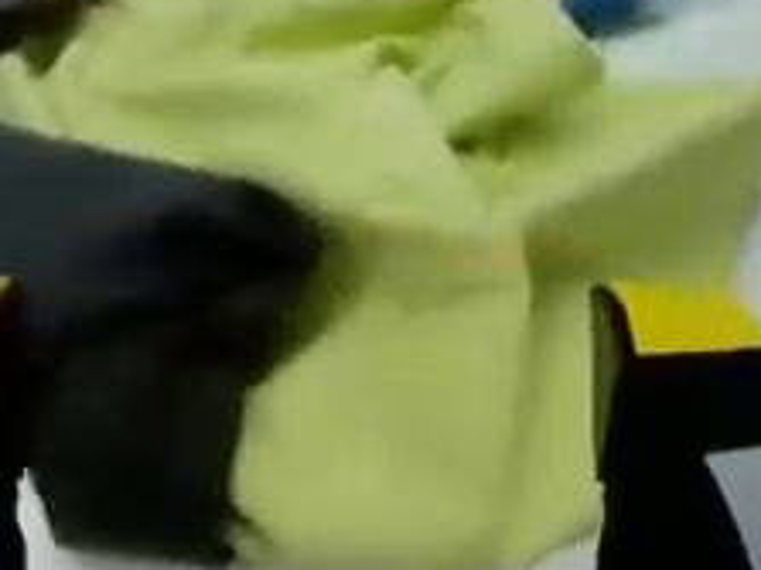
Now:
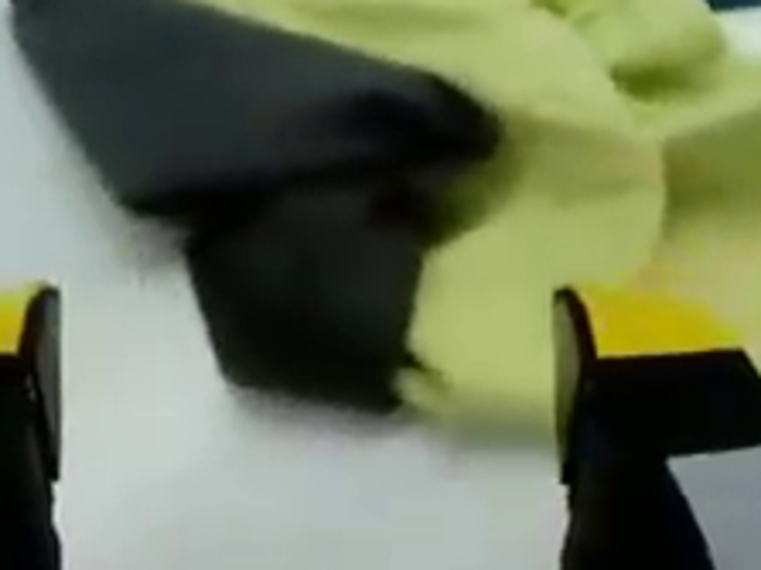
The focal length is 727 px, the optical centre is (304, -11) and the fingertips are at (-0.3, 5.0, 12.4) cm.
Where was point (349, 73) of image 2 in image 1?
[153, 188]
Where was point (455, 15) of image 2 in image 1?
[280, 94]
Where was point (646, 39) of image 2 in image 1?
[505, 83]
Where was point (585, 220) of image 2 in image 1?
[436, 330]
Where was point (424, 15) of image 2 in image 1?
[248, 97]
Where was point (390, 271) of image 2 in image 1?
[205, 420]
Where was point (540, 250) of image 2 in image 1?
[384, 372]
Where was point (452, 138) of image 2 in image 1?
[271, 253]
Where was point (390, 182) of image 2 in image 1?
[206, 312]
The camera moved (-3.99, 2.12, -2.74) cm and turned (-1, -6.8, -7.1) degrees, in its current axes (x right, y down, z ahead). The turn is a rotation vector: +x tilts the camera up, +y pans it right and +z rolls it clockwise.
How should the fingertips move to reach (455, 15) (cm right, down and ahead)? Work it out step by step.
Same point in image 1: (280, 94)
Lens distortion: small
Corrected for the turn = (280, 94) rotated by (1, 6.8, 7.1) degrees = (354, 83)
Parallax in x = 354 - 455 = -101 px
Pixels from centre = 354 - 304 = 50 px
Depth = (focal length * move right - pixels from centre * move ahead) / parallax = (727 * (-3.99) - 50 * (-2.74)) / (-101) = (-2900.73 - (-137)) / (-101) = -2763.73 / (-101) = 27.4 cm
Right of the camera = (x - centre x) * depth / focal length = (455 - 304) * 27.4 / 727 = 5.7 cm
Down from the camera = (y - centre y) * depth / focal length = (15 - (-11)) * 27.4 / 727 = 1.0 cm
From the fingertips = (right, down, depth) - fingertips = (5.7, 1.0, 27.4) - (-0.3, 5.0, 12.4) = (6.0, -4.0, 15.0) cm
If I closed now, would that point be between the fingertips? no
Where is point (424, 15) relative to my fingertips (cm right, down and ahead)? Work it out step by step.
Same point in image 1: (248, 97)
Lens distortion: small
Corrected for the turn = (248, 97) rotated by (1, 6.8, 7.1) degrees = (322, 81)
Parallax in x = 322 - 424 = -102 px
Pixels from centre = 322 - 304 = 18 px
Depth = (focal length * move right - pixels from centre * move ahead) / parallax = (727 * (-3.99) - 18 * (-2.74)) / (-102) = (-2900.73 - (-49.32)) / (-102) = -2851.41 / (-102) = 28.0 cm
Right of the camera = (x - centre x) * depth / focal length = (424 - 304) * 28.0 / 727 = 4.6 cm
Down from the camera = (y - centre y) * depth / focal length = (15 - (-11)) * 28.0 / 727 = 1.0 cm
From the fingertips = (right, down, depth) - fingertips = (4.6, 1.0, 28.0) - (-0.3, 5.0, 12.4) = (4.9, -4.0, 15.6) cm
If I closed now, would that point be between the fingertips? no
